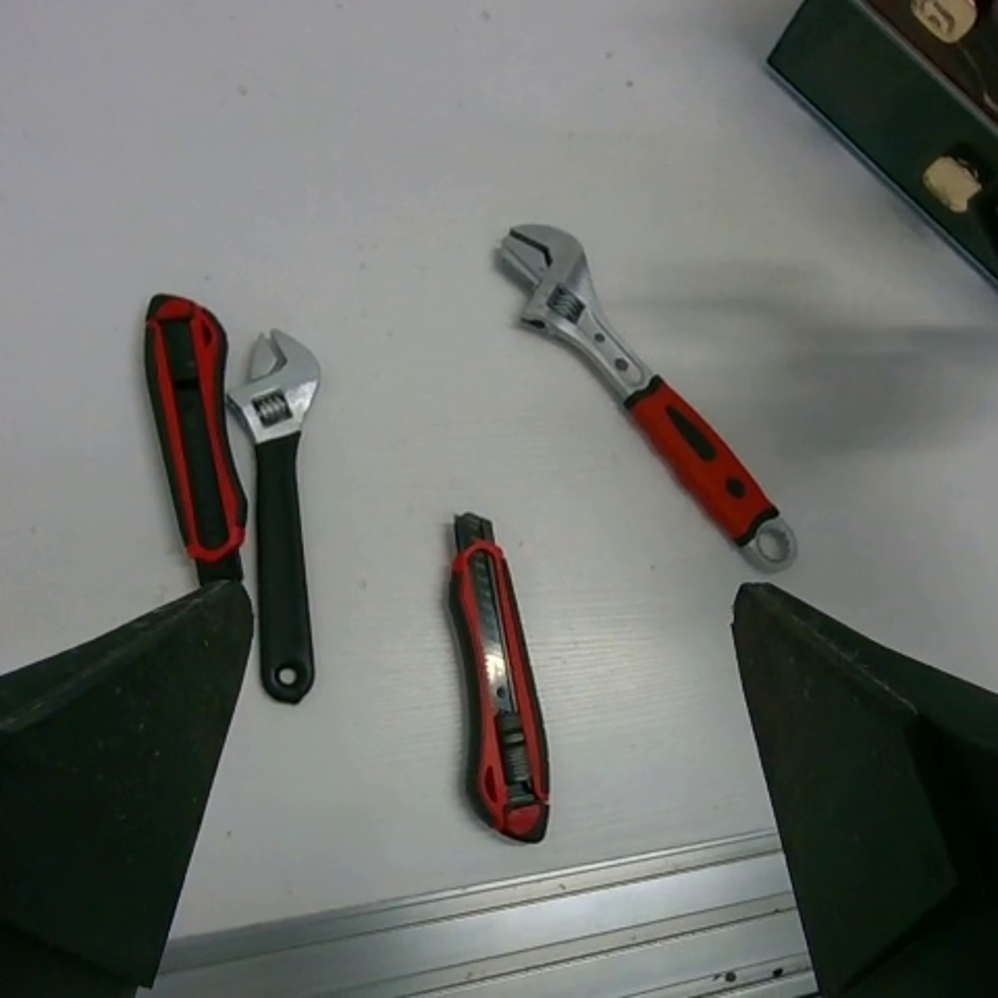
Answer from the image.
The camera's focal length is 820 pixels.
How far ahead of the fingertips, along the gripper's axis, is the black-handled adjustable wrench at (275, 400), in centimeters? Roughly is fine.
22
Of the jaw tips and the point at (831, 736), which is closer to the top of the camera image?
The jaw tips.
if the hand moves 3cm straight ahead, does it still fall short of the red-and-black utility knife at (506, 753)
Yes.
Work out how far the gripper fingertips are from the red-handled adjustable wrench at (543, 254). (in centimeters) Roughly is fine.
37
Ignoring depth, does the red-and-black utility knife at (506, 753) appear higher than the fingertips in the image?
No.
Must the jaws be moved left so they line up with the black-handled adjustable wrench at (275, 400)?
Yes.
